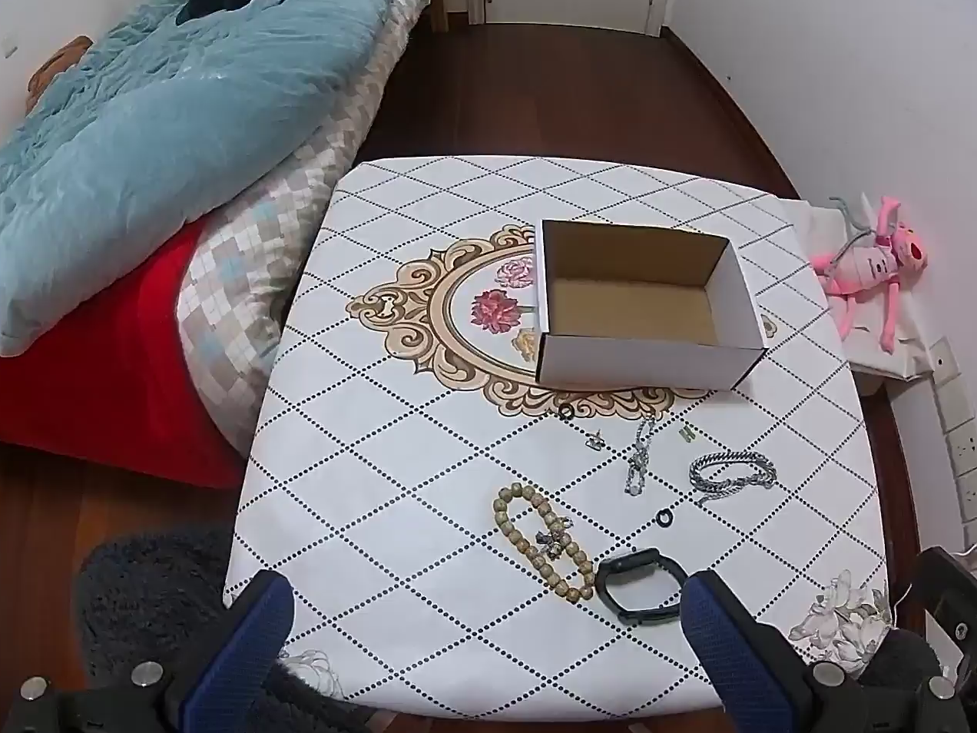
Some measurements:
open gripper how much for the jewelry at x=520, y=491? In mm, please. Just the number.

35

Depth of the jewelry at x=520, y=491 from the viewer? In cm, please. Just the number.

33.7

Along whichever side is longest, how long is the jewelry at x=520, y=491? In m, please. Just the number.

0.100

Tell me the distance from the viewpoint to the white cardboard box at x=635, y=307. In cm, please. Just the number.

39.7

